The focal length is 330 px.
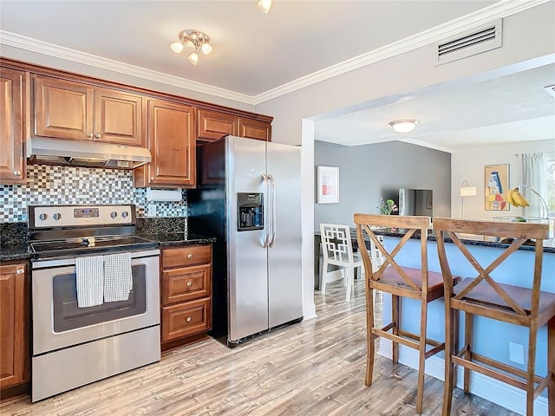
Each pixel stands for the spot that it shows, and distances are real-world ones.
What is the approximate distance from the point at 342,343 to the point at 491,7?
2.71 m

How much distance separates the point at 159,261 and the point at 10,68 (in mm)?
1678

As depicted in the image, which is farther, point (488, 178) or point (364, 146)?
point (488, 178)

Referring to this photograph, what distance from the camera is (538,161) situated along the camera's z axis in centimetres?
680

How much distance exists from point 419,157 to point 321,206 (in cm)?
343

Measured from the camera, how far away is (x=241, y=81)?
3348 millimetres

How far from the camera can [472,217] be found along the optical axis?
7938 millimetres

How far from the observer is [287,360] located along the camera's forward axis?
8.48ft

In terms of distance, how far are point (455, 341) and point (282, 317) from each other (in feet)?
4.96

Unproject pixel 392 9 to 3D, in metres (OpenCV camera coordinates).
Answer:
(0.74, -1.27, 2.11)

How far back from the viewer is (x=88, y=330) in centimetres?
224

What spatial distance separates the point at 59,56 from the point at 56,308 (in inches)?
79.3

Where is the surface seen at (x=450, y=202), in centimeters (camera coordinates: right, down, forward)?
(447, -15, 849)

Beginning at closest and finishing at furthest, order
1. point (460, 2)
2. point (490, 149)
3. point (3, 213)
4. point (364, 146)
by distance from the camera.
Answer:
point (460, 2)
point (3, 213)
point (364, 146)
point (490, 149)

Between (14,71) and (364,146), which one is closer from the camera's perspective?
(14,71)

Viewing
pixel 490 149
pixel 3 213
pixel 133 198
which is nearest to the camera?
pixel 3 213

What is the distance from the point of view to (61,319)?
215 centimetres

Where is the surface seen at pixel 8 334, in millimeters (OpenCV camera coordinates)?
(-1656, 781, 2021)

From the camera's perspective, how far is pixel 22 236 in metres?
2.52

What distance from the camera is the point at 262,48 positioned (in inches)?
104

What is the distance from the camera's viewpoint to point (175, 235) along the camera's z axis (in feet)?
10.3

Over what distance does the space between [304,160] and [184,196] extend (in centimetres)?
131

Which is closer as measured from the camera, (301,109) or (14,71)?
(14,71)
